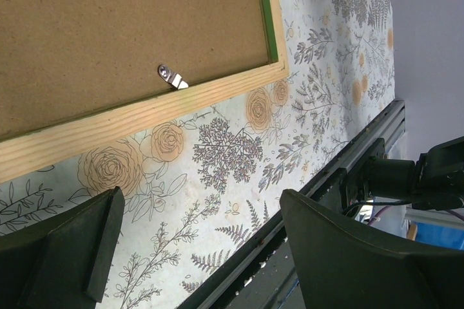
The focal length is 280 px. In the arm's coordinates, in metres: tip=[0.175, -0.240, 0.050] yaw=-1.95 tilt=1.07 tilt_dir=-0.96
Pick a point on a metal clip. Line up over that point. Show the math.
Metal clip: at (171, 76)
Going straight down, the gripper lands at: (156, 184)
Offset right in the image ≈ 0.006 m
Offset up in the image ≈ 0.068 m
Image right, in the arm's axes = (cos(yaw), sin(yaw)) = (cos(-1.95), sin(-1.95)) = (-0.370, -0.929)
Image up, in the arm's axes = (-sin(yaw), cos(yaw)) = (0.929, -0.370)
Move = offset right × image right + offset up × image up = 0.006 × (-0.370, -0.929) + 0.068 × (0.929, -0.370) = (0.061, -0.031) m
Goal = tip + move = (0.175, -0.240) + (0.061, -0.031) = (0.236, -0.271) m
Length of the move = √(0.061² + (-0.031)²) = 0.068 m
Already lined up (within 0.02 m)? 0.068 ≥ 0.02, so no
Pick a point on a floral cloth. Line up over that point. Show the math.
Floral cloth: at (221, 148)
Going straight down, the gripper lands at: (156, 184)
Offset right in the image ≈ 0.060 m
Offset up in the image ≈ 0.022 m
Image right, in the arm's axes = (cos(yaw), sin(yaw)) = (cos(-1.95), sin(-1.95)) = (-0.370, -0.929)
Image up, in the arm's axes = (-sin(yaw), cos(yaw)) = (0.929, -0.370)
Move = offset right × image right + offset up × image up = 0.060 × (-0.370, -0.929) + 0.022 × (0.929, -0.370) = (-0.002, -0.064) m
Goal = tip + move = (0.175, -0.240) + (-0.002, -0.064) = (0.173, -0.304) m
Length of the move = √((-0.002)² + (-0.064)²) = 0.064 m
Already lined up (within 0.02 m)? 0.064 ≥ 0.02, so no
